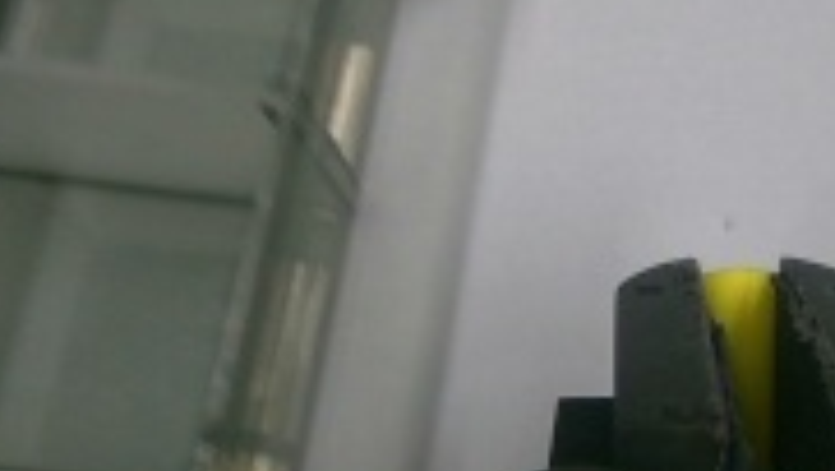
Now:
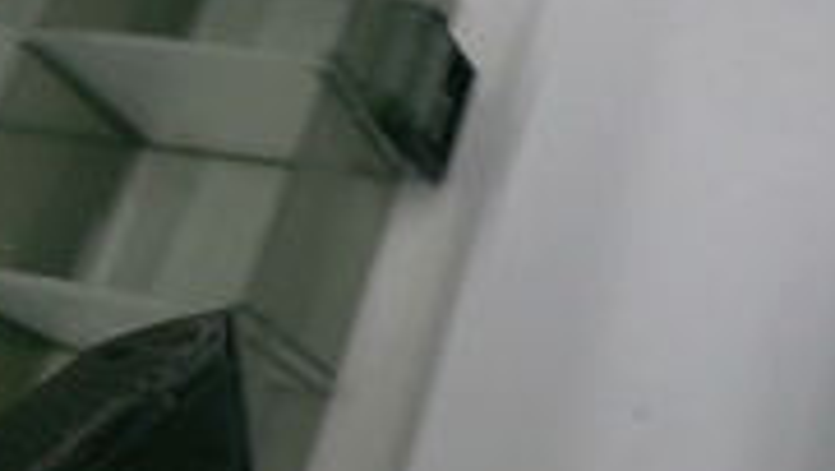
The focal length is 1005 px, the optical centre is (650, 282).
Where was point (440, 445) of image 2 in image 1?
[498, 267]
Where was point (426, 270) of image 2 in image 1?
[452, 61]
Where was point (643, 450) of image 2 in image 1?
[741, 260]
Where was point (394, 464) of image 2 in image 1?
[443, 292]
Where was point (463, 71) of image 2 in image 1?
out of view
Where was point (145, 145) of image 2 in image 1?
out of view
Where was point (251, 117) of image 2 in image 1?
out of view
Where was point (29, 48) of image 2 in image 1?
out of view
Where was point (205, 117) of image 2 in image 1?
out of view
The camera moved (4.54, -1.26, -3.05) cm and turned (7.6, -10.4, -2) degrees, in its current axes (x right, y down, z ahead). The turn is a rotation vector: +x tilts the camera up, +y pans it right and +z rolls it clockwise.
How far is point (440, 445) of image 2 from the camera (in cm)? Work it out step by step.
In image 1: (498, 267)
Lens distortion: small
With the camera's turn undone = (498, 267) rotated by (-7.6, 10.4, 2) degrees = (680, 399)
Parallax in x = 680 - 440 = 240 px
Pixels from centre = 680 - 650 = 30 px
Depth = (focal length · move right - pixels from centre · move ahead) / parallax = (1005 · 4.54 - 30 · (-3.05)) / 240 = (4562.7 - (-91.5)) / 240 = 4654.2 / 240 = 19.4 cm
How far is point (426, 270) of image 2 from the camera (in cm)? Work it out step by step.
In image 1: (452, 61)
Lens distortion: small
With the camera's turn undone = (452, 61) rotated by (-7.6, 10.4, 2) degrees = (644, 197)
Parallax in x = 644 - 426 = 218 px
Pixels from centre = 644 - 650 = -6 px
Depth = (focal length · move right - pixels from centre · move ahead) / parallax = (1005 · 4.54 - (-6) · (-3.05)) / 218 = (4562.7 - 18.3) / 218 = 4544.4 / 218 = 20.8 cm
